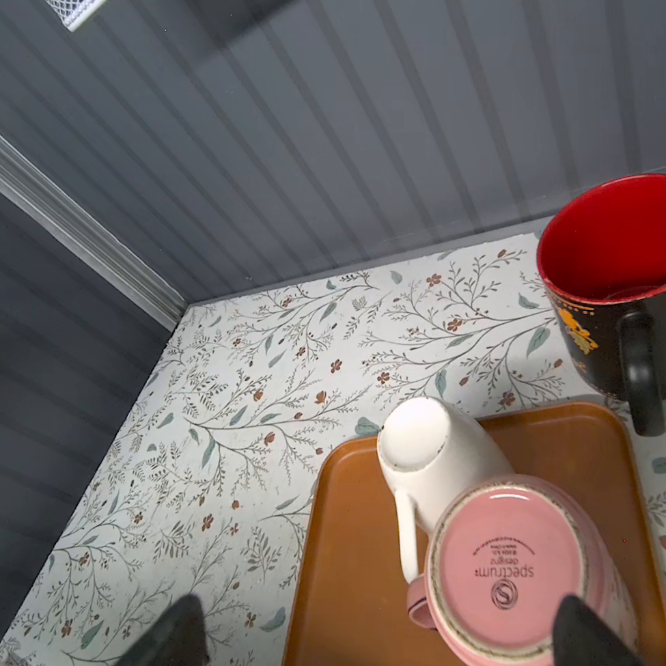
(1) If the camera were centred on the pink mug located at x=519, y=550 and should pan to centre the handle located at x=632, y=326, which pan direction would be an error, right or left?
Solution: left
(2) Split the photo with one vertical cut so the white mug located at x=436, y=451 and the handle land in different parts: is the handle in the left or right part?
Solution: right
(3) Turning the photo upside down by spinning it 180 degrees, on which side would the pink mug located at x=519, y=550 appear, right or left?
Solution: left
